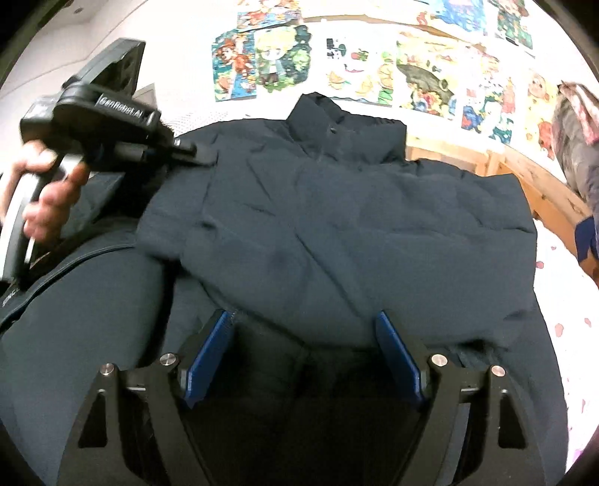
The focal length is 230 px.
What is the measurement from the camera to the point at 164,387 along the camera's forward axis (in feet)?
0.17

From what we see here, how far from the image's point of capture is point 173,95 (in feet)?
3.27

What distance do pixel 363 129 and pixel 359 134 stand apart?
0.02 meters

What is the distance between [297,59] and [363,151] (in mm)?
742

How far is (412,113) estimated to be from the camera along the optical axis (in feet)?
2.37

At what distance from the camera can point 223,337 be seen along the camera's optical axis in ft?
0.30

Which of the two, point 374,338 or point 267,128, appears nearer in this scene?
point 374,338

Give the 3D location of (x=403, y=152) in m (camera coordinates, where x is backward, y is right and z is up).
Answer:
(-0.372, 0.188, 0.187)

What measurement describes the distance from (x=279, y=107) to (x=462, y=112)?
2.603ft

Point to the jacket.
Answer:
[337,224]

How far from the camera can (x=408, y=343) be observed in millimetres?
77

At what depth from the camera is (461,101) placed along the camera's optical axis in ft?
1.96

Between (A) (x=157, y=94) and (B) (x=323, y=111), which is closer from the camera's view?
(B) (x=323, y=111)

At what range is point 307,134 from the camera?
1.235 ft

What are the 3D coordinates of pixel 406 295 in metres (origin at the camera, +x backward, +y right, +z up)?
(-0.109, 0.054, -0.022)

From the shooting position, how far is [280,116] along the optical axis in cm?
92.9

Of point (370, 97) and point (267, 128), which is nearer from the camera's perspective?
point (267, 128)
